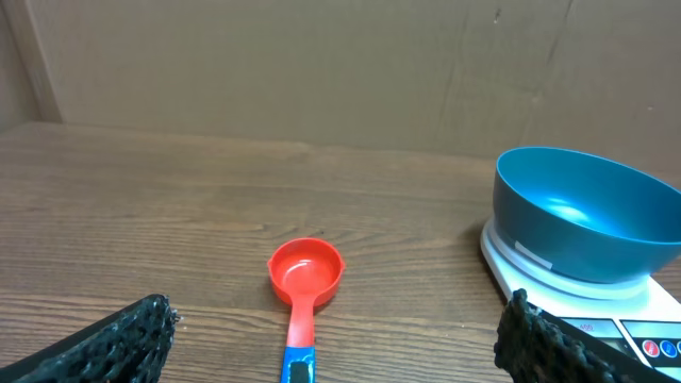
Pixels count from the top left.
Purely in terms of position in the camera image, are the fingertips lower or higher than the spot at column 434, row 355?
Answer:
Higher
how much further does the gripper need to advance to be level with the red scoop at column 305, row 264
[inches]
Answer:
Around 7.6 inches
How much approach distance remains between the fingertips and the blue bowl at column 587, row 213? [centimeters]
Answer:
Around 26.0 centimeters
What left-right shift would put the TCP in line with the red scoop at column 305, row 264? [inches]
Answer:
Left: 1.3 inches
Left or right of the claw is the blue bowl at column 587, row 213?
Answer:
Right
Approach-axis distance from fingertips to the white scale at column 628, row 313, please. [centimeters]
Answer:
Around 14.7 centimeters
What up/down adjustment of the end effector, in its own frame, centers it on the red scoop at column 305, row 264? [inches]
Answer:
Down: 5.3 inches
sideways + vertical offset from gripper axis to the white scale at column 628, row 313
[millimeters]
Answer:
Right: 245 millimeters and down: 149 millimeters
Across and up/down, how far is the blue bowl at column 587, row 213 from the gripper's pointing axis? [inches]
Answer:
Right: 10.7 inches and down: 4.5 inches
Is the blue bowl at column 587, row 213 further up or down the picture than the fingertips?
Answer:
Up
